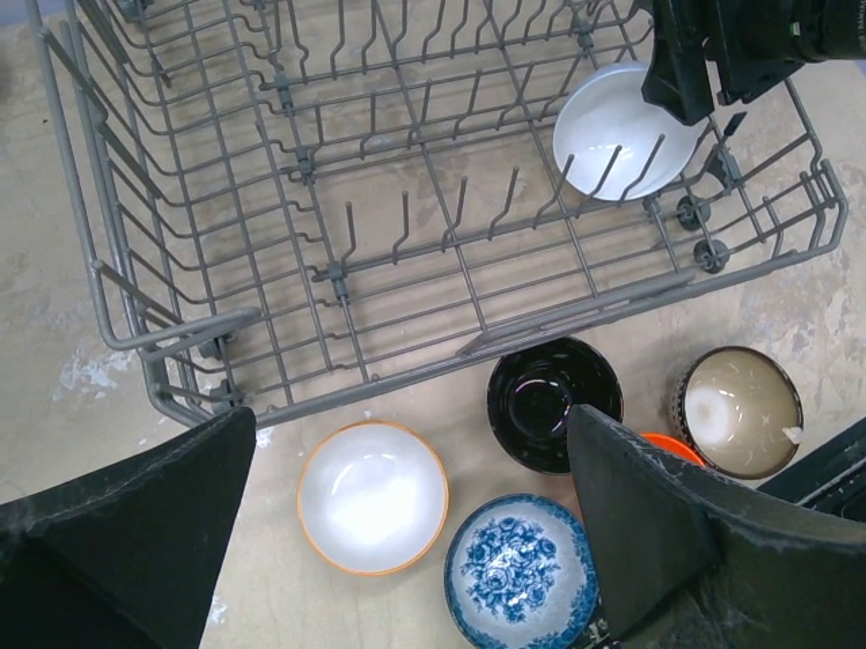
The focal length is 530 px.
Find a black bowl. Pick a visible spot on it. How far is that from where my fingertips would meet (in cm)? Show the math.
Where the fingertips would meet: at (410, 417), depth ≈ 14.8 cm
Black bowl: at (552, 402), depth ≈ 46.6 cm
Forward = object depth - fingertip depth = 46.6 - 14.8 = 31.8 cm
Right of the fingertips ≈ 10.8 cm
Down from the fingertips ≈ 4.0 cm
Distance = sqrt(forward^2 + right^2 + down^2) = sqrt(31.8^2 + 10.8^2 + 4.0^2) = 33.8 cm
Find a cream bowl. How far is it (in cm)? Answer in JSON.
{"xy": [374, 495], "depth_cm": 43.0}
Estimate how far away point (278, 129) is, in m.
0.504
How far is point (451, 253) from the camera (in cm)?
50.0
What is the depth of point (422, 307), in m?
0.484
